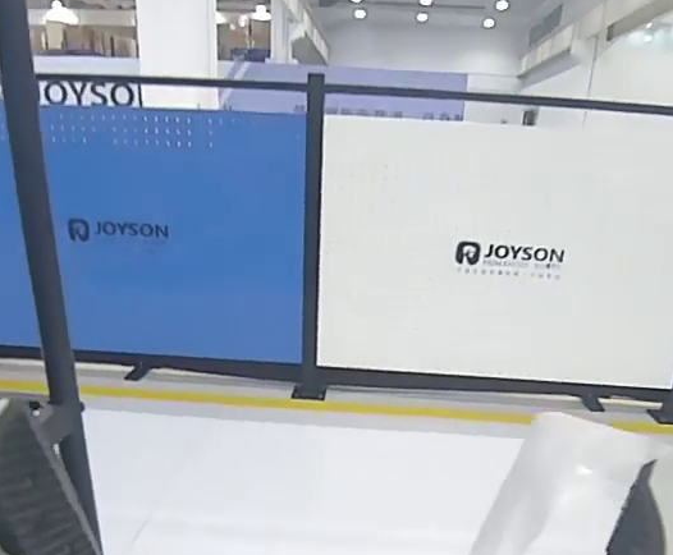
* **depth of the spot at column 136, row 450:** 77.9 inches
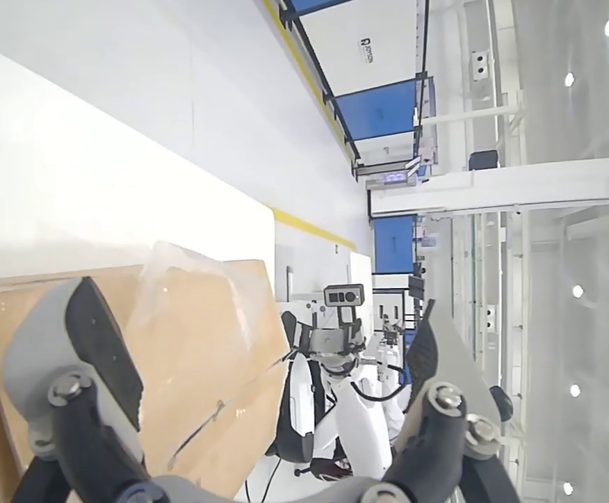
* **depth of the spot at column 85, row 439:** 2.4 inches
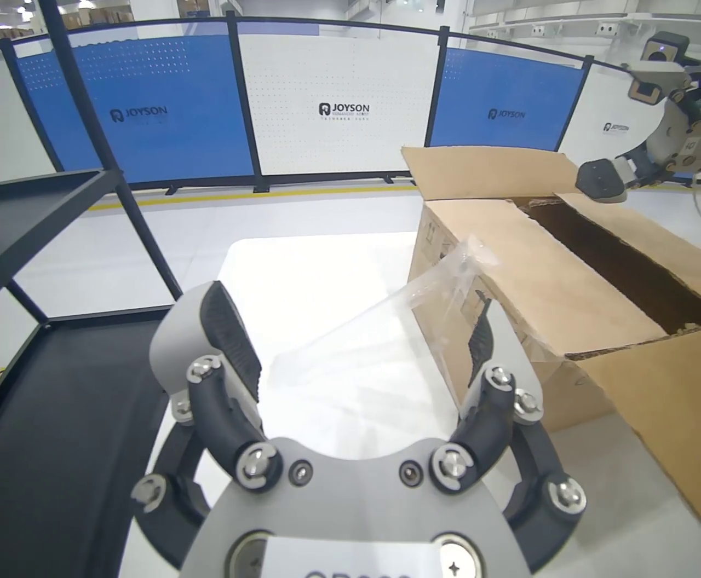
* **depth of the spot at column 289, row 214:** 78.2 inches
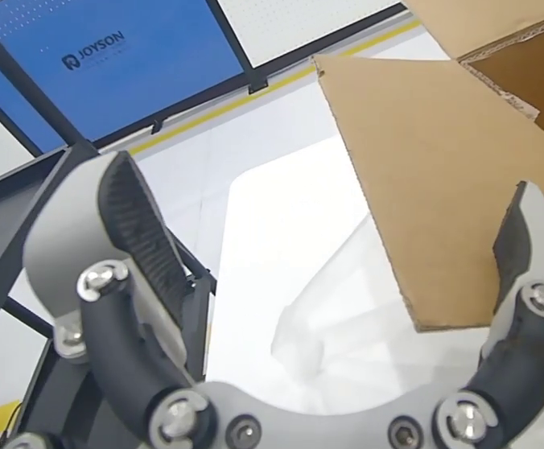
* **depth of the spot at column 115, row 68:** 90.9 inches
